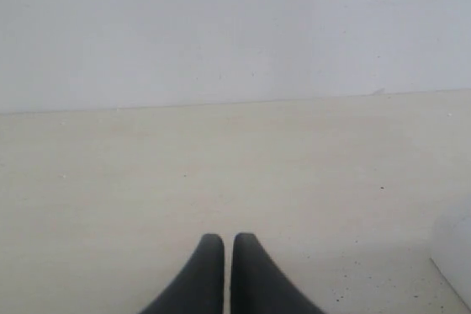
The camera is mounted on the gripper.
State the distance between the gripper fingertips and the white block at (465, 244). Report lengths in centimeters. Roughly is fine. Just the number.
25
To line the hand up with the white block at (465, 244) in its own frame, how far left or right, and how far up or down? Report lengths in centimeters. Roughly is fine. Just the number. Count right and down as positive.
(17, 8)
